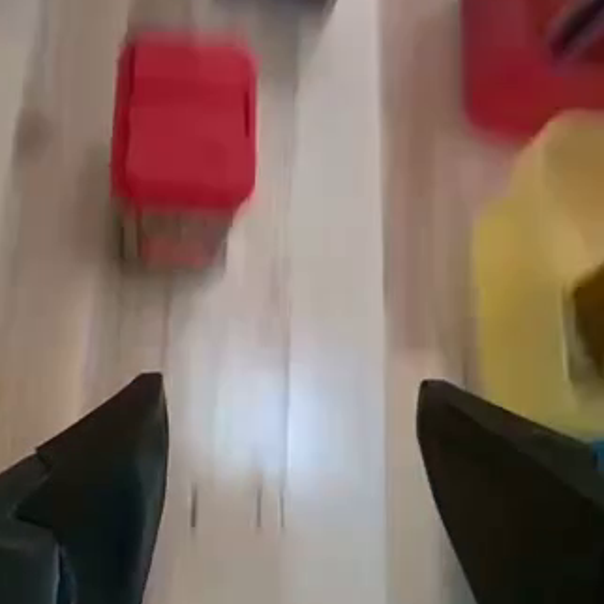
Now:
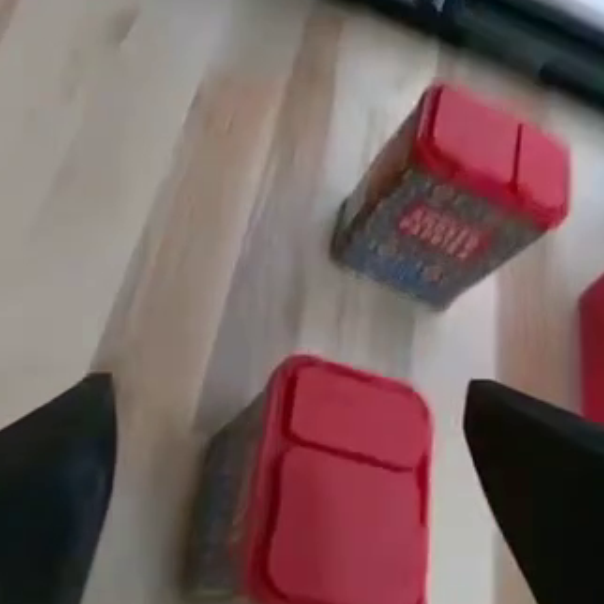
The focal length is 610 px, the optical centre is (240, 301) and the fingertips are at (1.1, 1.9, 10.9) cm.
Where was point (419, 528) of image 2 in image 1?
[244, 138]
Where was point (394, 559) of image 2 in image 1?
[226, 158]
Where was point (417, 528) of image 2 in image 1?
[243, 137]
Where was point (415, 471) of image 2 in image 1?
[241, 96]
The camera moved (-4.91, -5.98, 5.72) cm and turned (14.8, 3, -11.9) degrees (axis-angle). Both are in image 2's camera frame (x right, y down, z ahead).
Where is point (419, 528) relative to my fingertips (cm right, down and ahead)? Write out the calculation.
Match in image 1: (244, 138)
Lens distortion: small
Corrected for the turn = (244, 138) rotated by (-14.8, -3, 11.9) degrees = (229, 299)
Shift in y = 299 - 528 = -229 px
Pixels from centre = 299 - 301 = -2 px
Depth = (focal length * move down - pixels from centre * move ahead) / shift = (610 * (-5.98) - (-2) * 5.72) / (-229) = (-3647.8 - (-11.44)) / (-229) = -3636.36 / (-229) = 15.9 cm
Right of the camera = (x - centre x) * depth / focal length = (419 - 240) * 15.9 / 610 = 4.7 cm
Down from the camera = (y - centre y) * depth / focal length = (528 - 301) * 15.9 / 610 = 5.9 cm
From the fingertips = (right, down, depth) - fingertips = (4.7, 5.9, 15.9) - (1.1, 1.9, 10.9) = (3.6, 4.0, 5.0) cm
Would the fingertips close on that exact spot? no
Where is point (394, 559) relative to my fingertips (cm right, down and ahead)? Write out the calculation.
Match in image 1: (226, 158)
Lens distortion: small
Corrected for the turn = (226, 158) rotated by (-14.8, -3, 11.9) degrees = (208, 314)
Shift in y = 314 - 559 = -245 px
Pixels from centre = 314 - 301 = 13 px
Depth = (focal length * move down - pixels from centre * move ahead) / shift = (610 * (-5.98) - 13 * 5.72) / (-245) = (-3647.8 - 74.36) / (-245) = -3722.16 / (-245) = 15.2 cm
Right of the camera = (x - centre x) * depth / focal length = (394 - 240) * 15.2 / 610 = 3.8 cm
Down from the camera = (y - centre y) * depth / focal length = (559 - 301) * 15.2 / 610 = 6.4 cm
From the fingertips = (right, down, depth) - fingertips = (3.8, 6.4, 15.2) - (1.1, 1.9, 10.9) = (2.7, 4.5, 4.3) cm
Would the fingertips close on that exact spot? no
